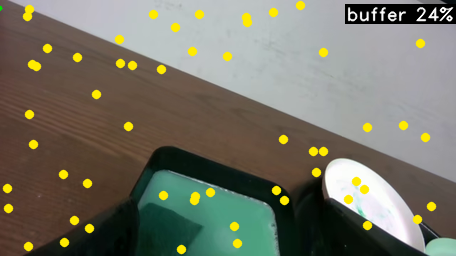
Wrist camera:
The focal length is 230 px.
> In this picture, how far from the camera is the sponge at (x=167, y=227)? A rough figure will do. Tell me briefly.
0.24m.
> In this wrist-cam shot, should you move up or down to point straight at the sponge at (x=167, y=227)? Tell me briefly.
Should be down.
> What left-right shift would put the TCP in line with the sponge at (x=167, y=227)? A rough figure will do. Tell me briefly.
Looks like 0.06m left.
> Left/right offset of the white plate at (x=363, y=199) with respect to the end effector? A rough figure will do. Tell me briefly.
Looks like 0.24m right.
